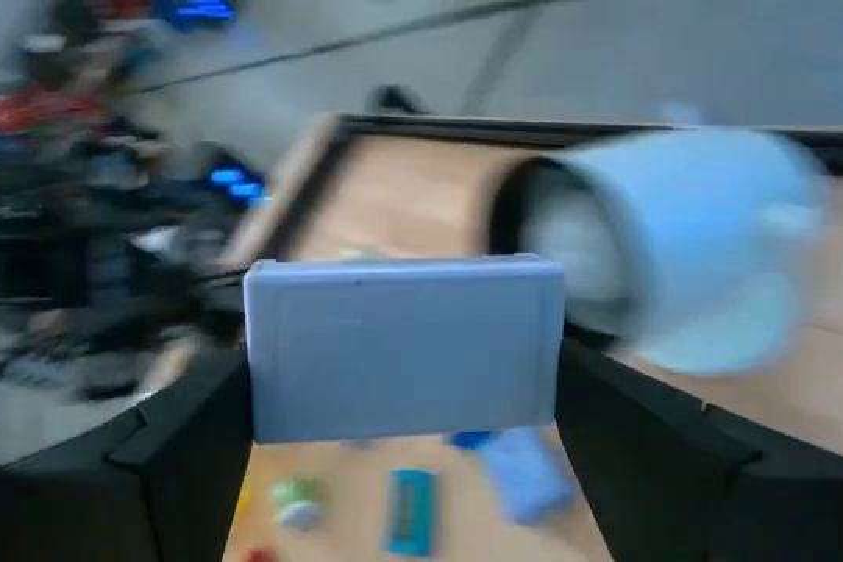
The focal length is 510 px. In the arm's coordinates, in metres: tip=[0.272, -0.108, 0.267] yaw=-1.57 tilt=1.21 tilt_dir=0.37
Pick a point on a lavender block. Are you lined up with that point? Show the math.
Lavender block: at (401, 347)
Spot straight below the gripper: (409, 364)
Error right in the image ≈ 0.006 m
Error up in the image ≈ -0.004 m
Image right, in the arm's axes = (cos(yaw), sin(yaw)) = (cos(-1.57), sin(-1.57)) = (0.001, -1.000)
Image up, in the arm's axes = (-sin(yaw), cos(yaw)) = (1.000, 0.001)
Move = error right × image right + error up × image up = 0.006 × (0.001, -1.000) + (-0.004) × (1.000, 0.001) = (-0.004, -0.006) m
Goal = tip + move = (0.272, -0.108) + (-0.004, -0.006) = (0.268, -0.114) m
Length of the move = √((-0.004)² + (-0.006)²) = 0.007 m
Lined up (within 0.02 m)? 0.007 < 0.02, so yes
